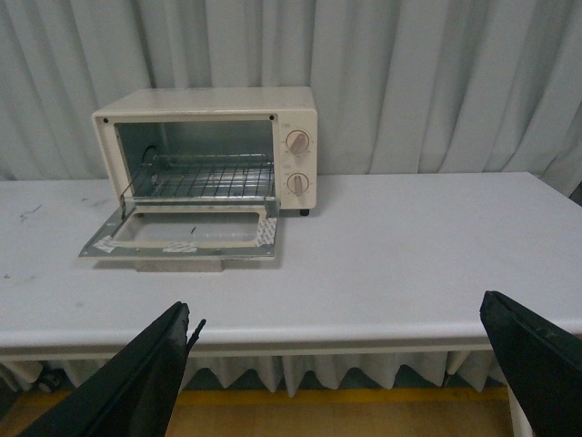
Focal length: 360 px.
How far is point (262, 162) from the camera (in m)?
0.781
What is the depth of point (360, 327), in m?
0.442
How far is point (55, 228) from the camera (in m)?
0.655
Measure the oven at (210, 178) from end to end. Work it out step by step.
Actual size ≈ 35.1 cm
Opposite edges: (110, 178), (316, 178)
Size in the image = 316 − 110 = 206 px
